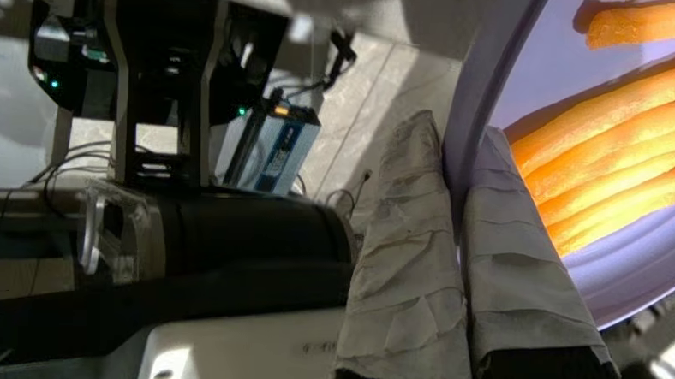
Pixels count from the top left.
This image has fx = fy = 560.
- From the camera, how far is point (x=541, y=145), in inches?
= 5.8
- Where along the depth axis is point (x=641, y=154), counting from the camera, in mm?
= 164
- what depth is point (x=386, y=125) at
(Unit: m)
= 1.456
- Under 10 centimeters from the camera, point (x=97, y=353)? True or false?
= False.
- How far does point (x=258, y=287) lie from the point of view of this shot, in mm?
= 388
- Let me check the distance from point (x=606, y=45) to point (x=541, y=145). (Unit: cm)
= 3.1
